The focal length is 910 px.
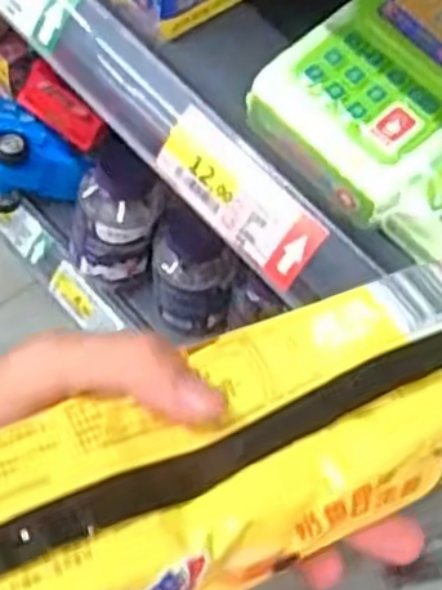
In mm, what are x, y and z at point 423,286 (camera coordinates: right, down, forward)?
(69, -3, 309)

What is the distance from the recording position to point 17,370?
27.8 centimetres

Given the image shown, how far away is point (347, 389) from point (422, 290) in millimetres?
52

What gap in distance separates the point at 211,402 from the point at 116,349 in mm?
32

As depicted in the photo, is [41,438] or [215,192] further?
[215,192]

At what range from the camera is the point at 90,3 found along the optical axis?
18.11 inches

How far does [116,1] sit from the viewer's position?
450 mm

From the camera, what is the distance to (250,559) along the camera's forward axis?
0.267 metres

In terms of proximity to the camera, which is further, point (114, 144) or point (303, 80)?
point (114, 144)

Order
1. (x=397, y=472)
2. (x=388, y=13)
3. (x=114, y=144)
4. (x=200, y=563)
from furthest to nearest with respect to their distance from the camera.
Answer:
(x=114, y=144) > (x=388, y=13) > (x=397, y=472) > (x=200, y=563)

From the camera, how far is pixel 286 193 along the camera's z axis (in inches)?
16.53

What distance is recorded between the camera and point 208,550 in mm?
249

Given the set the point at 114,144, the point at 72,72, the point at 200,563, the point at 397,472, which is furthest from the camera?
the point at 114,144

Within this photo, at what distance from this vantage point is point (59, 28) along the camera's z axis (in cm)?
47.7

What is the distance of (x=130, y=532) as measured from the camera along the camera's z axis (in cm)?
24.6

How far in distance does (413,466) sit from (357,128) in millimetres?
164

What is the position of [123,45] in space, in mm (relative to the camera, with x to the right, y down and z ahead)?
(-50, -127, 456)

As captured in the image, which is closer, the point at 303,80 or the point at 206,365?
the point at 206,365

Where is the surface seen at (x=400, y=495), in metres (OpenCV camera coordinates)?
(0.056, 0.062, 0.287)

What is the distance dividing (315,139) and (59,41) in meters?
0.165

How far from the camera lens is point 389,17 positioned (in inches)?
15.76

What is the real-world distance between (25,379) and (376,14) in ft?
0.773

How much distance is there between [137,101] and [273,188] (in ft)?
0.295
